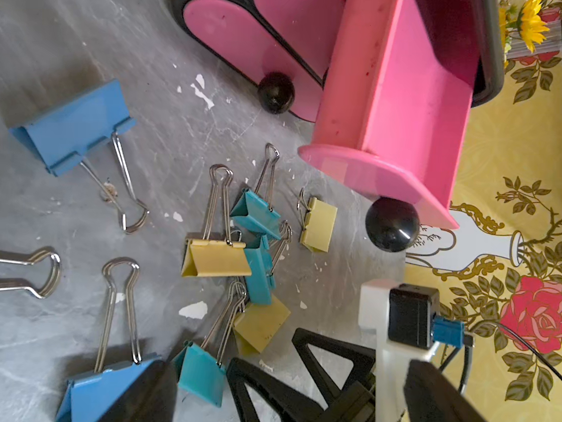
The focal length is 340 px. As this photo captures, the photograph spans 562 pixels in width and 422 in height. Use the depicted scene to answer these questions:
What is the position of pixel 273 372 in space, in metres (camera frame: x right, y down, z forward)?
(-0.007, 0.147, 0.341)

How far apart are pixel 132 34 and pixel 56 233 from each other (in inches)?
4.59

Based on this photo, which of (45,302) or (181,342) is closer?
(45,302)

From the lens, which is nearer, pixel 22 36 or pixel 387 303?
pixel 22 36

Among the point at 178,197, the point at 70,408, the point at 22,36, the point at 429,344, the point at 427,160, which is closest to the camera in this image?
the point at 22,36

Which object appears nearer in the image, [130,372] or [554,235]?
[130,372]

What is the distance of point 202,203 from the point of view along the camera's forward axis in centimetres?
25.4

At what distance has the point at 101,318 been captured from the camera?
19.8cm

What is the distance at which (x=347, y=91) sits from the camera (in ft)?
0.434

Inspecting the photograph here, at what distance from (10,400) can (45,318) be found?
3.5cm

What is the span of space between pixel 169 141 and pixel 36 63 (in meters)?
0.081

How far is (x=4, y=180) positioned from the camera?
15.7 centimetres

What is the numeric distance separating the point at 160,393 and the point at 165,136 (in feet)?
0.547

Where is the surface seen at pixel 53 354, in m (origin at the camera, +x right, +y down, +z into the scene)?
(-0.116, 0.068, 0.179)

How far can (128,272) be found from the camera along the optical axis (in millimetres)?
210

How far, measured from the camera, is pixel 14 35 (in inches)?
6.09

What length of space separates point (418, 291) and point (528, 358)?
58.0cm

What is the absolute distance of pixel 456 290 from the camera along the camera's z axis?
2.313 feet

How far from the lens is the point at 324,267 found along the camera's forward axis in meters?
0.420

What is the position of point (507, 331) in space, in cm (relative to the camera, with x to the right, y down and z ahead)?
(42.7, 21.0, 64.2)

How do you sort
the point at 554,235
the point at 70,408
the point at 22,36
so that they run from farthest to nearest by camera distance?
the point at 554,235 > the point at 70,408 > the point at 22,36

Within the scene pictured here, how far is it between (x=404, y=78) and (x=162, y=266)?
0.670ft

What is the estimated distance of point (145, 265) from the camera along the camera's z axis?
219 millimetres
